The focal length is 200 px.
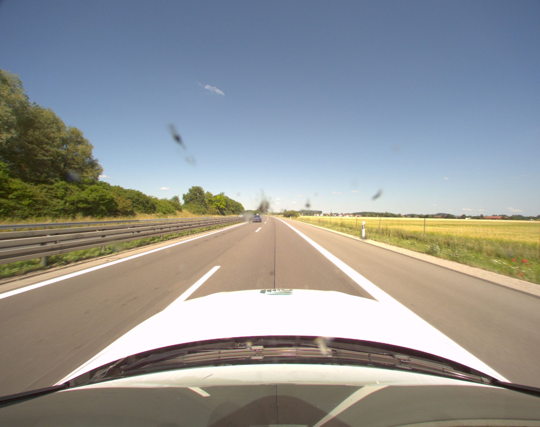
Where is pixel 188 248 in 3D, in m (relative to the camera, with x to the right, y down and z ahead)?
(-3.91, 1.65, 9.30)

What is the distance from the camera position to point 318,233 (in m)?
15.2

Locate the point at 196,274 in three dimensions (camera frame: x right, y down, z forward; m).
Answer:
(-1.98, 1.57, 5.17)

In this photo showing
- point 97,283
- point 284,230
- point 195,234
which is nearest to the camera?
point 97,283

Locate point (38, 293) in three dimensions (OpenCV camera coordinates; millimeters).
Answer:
(-4758, 1620, 4080)

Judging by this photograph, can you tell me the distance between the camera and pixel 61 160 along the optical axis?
2618cm

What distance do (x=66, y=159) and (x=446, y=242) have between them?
134ft

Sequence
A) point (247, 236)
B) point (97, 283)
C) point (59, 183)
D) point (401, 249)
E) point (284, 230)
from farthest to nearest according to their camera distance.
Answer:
1. point (59, 183)
2. point (284, 230)
3. point (247, 236)
4. point (401, 249)
5. point (97, 283)

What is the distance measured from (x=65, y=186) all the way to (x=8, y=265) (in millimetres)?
27420

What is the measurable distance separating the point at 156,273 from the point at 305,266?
13.1 feet

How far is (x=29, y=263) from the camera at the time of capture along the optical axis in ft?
18.8

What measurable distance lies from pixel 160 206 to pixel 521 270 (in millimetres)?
54082

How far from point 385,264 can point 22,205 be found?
106 ft

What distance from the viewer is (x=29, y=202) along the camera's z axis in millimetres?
20778

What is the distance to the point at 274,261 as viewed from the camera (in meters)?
6.46

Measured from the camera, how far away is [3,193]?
62.5 ft

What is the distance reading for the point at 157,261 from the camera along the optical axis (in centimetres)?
684

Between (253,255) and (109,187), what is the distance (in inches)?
1532

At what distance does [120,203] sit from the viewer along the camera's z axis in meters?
32.7

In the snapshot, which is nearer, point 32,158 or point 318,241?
point 318,241

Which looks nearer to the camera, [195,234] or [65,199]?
[195,234]

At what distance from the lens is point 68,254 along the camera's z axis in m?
6.74

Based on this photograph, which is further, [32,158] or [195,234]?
[32,158]
